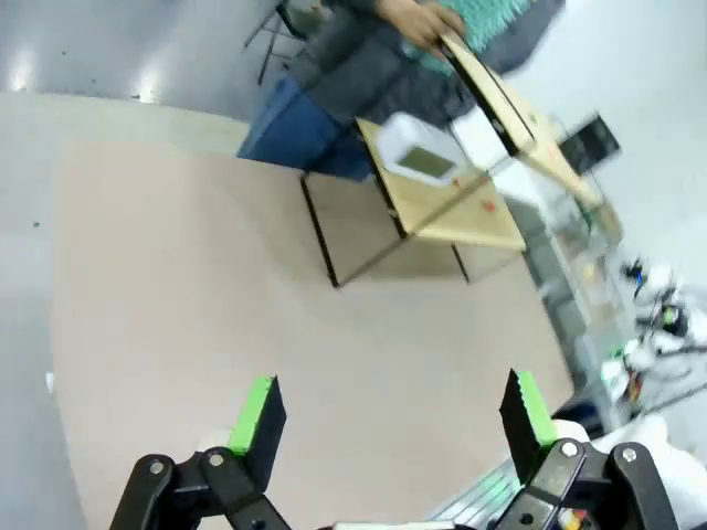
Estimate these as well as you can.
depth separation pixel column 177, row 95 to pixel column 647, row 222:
1.0 m
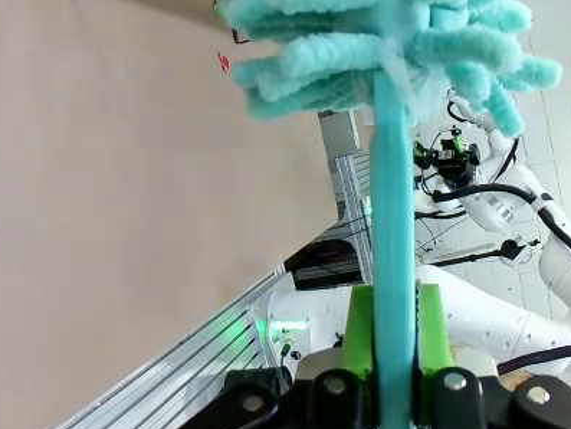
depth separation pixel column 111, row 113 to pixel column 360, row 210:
1.6 m
